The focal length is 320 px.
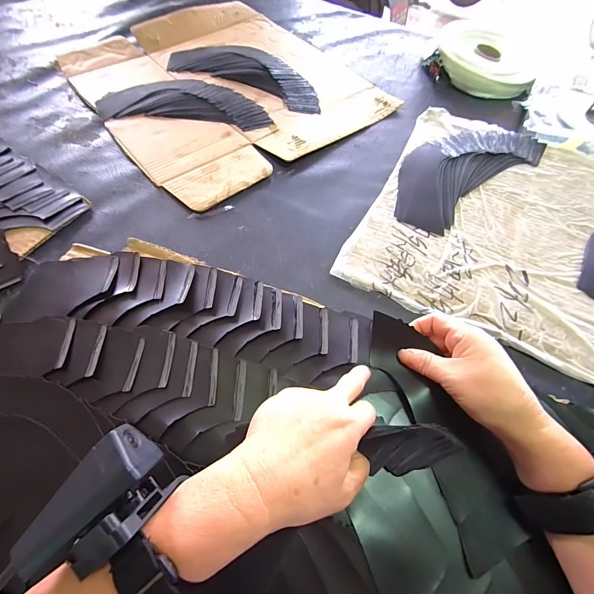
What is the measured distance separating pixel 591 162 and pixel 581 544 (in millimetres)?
482

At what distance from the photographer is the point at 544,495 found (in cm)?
21.1

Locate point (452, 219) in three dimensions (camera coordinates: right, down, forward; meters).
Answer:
(0.193, -0.096, 0.393)

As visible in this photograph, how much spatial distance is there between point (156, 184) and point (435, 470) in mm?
437

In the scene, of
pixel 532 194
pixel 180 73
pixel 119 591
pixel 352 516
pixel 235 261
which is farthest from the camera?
pixel 180 73

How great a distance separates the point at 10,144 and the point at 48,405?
405 mm

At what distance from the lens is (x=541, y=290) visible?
14.02 inches

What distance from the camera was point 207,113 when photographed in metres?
0.488

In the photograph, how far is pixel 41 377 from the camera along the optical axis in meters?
0.262

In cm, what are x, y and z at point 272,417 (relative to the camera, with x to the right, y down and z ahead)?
(-1.6, 7.8, 20.4)

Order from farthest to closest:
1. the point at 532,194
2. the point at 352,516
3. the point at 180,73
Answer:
the point at 180,73
the point at 532,194
the point at 352,516

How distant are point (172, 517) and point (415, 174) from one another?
440 mm

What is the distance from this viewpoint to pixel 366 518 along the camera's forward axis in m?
0.228

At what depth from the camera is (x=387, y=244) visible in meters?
0.373

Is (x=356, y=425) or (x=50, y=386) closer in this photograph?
(x=356, y=425)

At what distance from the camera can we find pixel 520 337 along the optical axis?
1.074 ft

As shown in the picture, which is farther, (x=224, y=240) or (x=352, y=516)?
(x=224, y=240)

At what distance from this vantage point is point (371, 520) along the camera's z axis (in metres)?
0.227

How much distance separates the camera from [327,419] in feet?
0.655

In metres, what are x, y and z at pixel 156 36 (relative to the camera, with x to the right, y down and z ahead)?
(-0.266, -0.490, 0.595)

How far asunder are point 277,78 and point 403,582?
2.122 feet

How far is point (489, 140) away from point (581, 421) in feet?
1.246

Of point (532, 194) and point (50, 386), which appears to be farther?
point (532, 194)
